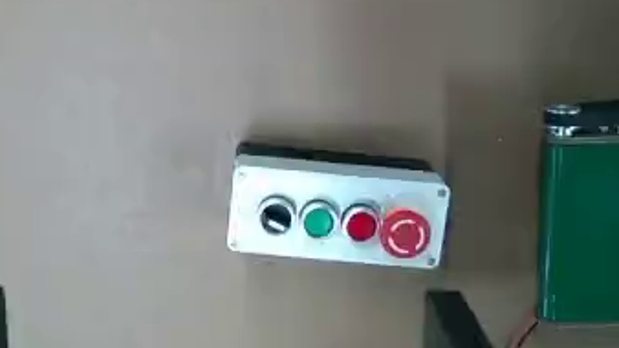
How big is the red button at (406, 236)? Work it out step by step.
True size ≈ 3.7 cm
Opposite edges: (406, 209), (406, 257)
Apparent size = 257 − 209 = 48 px
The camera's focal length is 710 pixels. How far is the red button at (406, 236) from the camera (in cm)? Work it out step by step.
Distance from the camera = focal length × true size ÷ apparent size = 710 × 3.7 ÷ 48 = 54.7 cm
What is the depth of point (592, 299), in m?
0.57
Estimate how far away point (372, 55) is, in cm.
60.5
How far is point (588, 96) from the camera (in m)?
0.61
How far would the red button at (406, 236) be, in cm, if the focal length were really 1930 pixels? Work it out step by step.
Distance from the camera = focal length × true size ÷ apparent size = 1930 × 3.7 ÷ 48 = 148.8 cm
